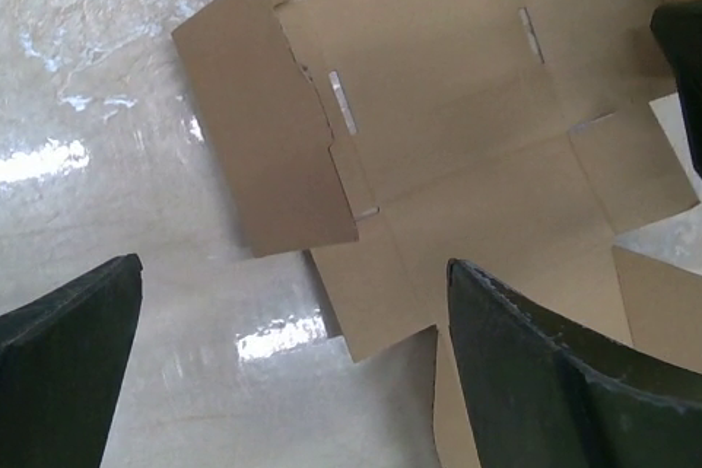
fingertips to the box at pixel x=425, y=83 along approach axis = 13.1 cm.
the box at pixel x=425, y=83 horizontal offset from tool tip = Right by 5.7 cm.
